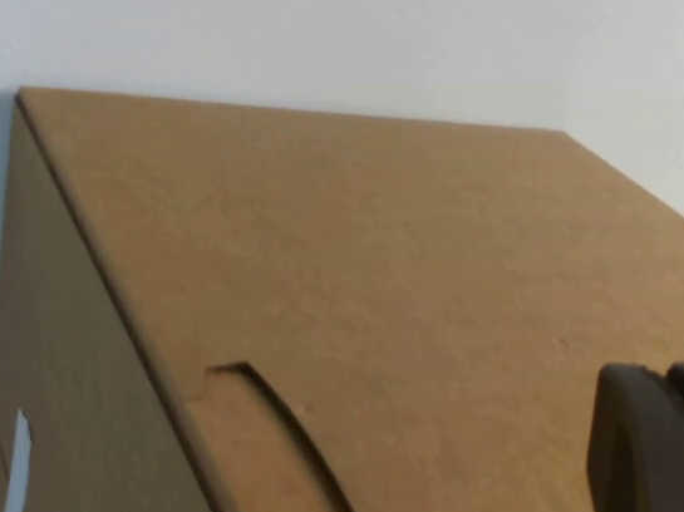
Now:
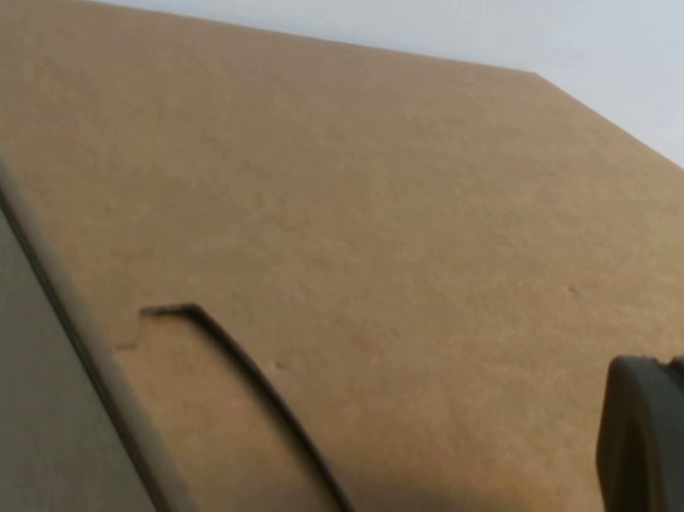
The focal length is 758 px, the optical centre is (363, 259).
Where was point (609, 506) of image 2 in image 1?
on the gripper
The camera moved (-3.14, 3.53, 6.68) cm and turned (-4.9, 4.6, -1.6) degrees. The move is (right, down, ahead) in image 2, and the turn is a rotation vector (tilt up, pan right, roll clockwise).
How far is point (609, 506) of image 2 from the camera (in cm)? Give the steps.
Match in image 1: it moves with the camera, so can't triangulate
Depth ≈ 11.0 cm
